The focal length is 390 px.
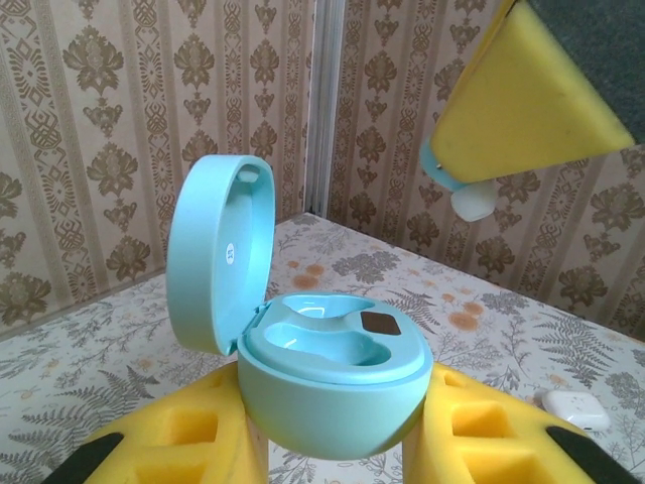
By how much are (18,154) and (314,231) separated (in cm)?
47.3

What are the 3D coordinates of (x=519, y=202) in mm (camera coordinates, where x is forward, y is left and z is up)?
(644, -319, 67)

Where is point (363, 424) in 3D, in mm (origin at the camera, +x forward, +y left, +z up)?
(64, -6, -30)

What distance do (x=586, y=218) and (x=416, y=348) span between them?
64.3 cm

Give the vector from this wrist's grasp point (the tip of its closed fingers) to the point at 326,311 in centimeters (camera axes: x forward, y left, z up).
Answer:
(1.3, 0.2, 1.6)

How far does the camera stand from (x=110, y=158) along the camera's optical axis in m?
0.521

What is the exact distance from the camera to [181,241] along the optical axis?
6.1 cm

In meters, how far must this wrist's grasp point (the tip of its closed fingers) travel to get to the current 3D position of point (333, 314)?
0.020

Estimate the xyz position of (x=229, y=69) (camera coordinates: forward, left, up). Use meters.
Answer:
(0.621, 0.154, 0.276)

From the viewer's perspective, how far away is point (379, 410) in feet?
0.211

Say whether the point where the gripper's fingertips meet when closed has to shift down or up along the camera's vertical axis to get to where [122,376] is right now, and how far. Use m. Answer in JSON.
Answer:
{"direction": "down", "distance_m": 0.110}

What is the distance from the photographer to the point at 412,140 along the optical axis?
726 millimetres

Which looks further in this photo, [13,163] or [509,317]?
[509,317]

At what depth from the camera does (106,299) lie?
0.529m

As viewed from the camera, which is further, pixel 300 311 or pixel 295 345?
pixel 300 311

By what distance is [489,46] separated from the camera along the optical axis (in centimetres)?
7.9

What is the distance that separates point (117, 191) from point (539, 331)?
0.622m

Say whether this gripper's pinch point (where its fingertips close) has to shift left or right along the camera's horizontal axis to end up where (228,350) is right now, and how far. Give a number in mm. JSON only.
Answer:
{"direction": "left", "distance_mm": 20}

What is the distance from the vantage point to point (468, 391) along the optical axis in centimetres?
7.6

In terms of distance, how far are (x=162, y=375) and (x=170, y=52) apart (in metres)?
0.423

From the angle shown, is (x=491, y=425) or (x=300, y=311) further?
(x=300, y=311)

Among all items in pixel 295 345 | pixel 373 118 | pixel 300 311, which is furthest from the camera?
pixel 373 118

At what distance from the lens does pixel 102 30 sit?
462 mm

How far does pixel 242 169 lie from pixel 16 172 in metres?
0.498

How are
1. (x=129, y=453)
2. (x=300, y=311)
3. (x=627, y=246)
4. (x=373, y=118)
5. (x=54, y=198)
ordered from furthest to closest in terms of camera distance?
(x=373, y=118) > (x=627, y=246) > (x=54, y=198) > (x=300, y=311) > (x=129, y=453)

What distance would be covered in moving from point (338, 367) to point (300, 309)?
4.0 centimetres

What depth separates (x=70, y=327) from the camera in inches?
18.82
